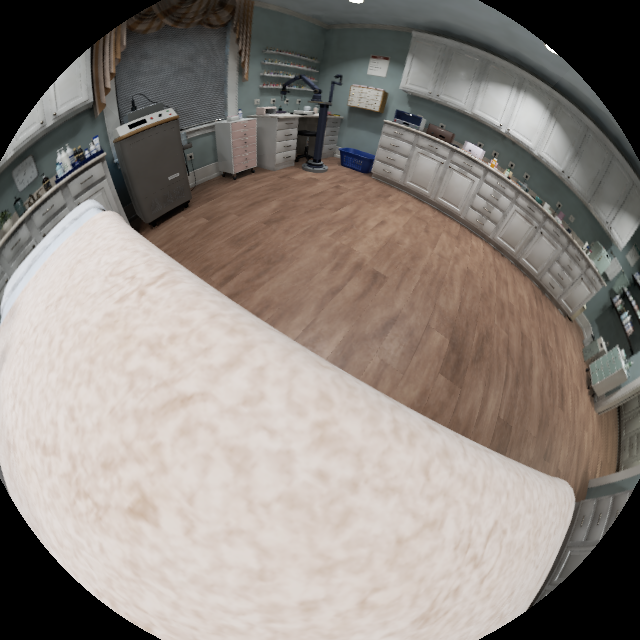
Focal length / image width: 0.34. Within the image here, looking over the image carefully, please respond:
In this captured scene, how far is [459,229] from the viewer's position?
2081 millimetres

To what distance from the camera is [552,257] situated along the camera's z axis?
4.691 ft

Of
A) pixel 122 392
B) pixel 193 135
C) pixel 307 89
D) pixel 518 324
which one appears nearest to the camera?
pixel 122 392

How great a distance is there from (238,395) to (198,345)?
6.5cm

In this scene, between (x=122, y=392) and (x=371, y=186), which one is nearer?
(x=122, y=392)

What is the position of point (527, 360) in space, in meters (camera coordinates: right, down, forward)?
(1.720, 0.336, 1.168)

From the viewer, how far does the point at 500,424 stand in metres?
0.89

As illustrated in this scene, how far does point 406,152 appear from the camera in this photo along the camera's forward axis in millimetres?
1916

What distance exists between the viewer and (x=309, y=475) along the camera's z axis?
13.1cm

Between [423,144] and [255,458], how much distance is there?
9.700ft

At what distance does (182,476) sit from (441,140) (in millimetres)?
3032

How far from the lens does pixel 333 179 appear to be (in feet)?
7.44

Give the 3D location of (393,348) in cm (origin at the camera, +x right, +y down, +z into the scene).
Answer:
(39.3, 15.2, 109.9)

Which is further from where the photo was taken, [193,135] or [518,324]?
[193,135]

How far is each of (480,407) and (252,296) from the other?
149.4cm

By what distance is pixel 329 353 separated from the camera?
41.07 inches

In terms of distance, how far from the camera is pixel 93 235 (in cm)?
26.5

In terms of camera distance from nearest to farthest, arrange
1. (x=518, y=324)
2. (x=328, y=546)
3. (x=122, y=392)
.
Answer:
(x=328, y=546) < (x=122, y=392) < (x=518, y=324)

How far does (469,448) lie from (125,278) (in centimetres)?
49.7

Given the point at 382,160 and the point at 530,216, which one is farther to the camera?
the point at 382,160

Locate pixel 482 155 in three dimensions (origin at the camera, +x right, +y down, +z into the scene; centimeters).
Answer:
(194.9, -197.3, 150.1)

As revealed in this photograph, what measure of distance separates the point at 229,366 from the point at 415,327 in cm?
120.4

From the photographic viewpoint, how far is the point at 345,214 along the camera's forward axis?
1780 millimetres
